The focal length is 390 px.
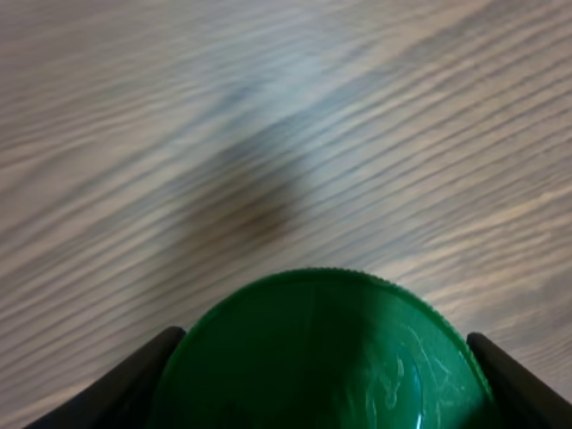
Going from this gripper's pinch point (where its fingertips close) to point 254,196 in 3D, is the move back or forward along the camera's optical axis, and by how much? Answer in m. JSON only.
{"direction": "forward", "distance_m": 0.122}

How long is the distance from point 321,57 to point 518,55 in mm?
117

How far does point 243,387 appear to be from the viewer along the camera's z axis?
2.78 inches

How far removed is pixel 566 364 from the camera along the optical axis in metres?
0.237

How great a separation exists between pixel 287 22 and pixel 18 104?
0.471 ft

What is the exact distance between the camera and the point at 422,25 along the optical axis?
21.0cm

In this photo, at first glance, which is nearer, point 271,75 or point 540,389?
point 540,389

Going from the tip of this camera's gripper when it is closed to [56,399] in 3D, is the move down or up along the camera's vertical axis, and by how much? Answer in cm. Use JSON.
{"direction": "down", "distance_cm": 6.9}

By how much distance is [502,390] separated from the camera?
0.206ft

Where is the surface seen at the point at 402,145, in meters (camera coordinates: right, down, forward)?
(0.067, -0.039, 0.217)

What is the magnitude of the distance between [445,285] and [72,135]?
224mm

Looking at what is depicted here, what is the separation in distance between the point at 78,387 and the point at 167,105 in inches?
6.44

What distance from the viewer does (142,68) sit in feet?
0.681

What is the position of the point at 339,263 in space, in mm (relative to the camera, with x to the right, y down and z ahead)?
(31, 29, 223)

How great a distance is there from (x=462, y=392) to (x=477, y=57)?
0.678ft

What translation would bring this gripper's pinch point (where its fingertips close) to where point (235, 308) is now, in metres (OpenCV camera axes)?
(-0.018, -0.016, -0.019)

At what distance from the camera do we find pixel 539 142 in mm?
220

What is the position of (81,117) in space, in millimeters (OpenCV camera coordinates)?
(-104, -50, 209)

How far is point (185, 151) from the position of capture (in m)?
0.213

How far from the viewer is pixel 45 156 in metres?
0.211

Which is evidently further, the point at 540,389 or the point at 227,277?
the point at 227,277

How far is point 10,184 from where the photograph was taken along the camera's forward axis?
21.2 cm

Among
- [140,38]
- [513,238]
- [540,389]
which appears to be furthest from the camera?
[513,238]

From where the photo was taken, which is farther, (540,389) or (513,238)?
(513,238)

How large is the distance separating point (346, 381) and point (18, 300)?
21.4 cm

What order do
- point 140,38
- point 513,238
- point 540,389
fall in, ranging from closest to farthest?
point 540,389 → point 140,38 → point 513,238

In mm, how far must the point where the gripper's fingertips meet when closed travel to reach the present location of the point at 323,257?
129
